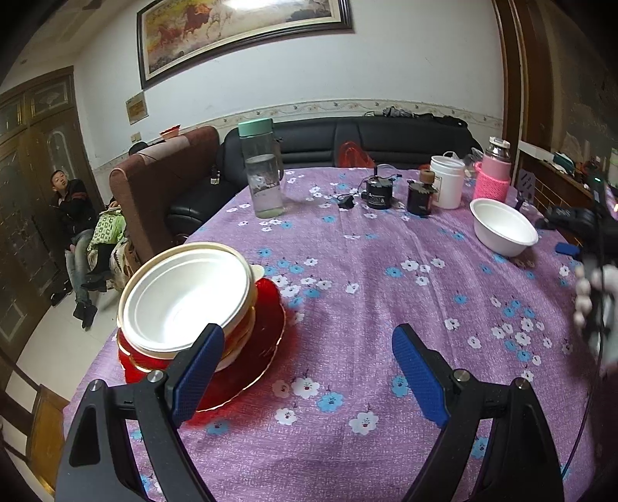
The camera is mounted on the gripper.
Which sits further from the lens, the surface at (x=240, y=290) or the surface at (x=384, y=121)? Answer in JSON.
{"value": "surface at (x=384, y=121)"}
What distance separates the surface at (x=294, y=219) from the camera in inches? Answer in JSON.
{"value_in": 19.2}
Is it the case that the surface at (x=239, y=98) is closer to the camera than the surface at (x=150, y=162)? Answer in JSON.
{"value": false}
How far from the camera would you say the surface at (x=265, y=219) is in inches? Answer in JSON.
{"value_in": 19.7}
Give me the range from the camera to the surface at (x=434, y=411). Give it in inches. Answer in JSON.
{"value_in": 2.4}
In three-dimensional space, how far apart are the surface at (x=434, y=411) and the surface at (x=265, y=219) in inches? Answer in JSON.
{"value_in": 18.9}
